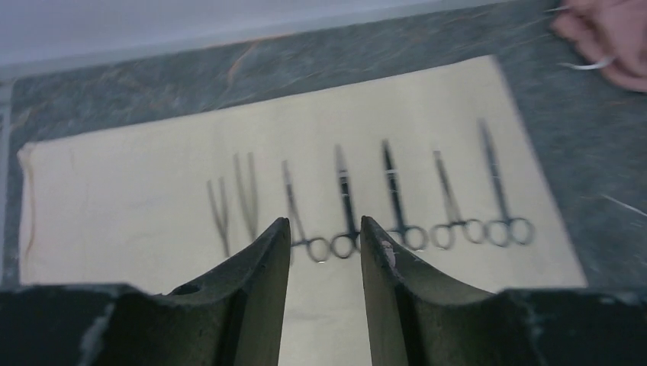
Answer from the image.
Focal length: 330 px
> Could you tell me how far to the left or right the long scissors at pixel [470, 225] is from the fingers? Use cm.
16.7 centimeters right
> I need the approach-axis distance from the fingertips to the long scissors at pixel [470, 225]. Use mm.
124 millimeters
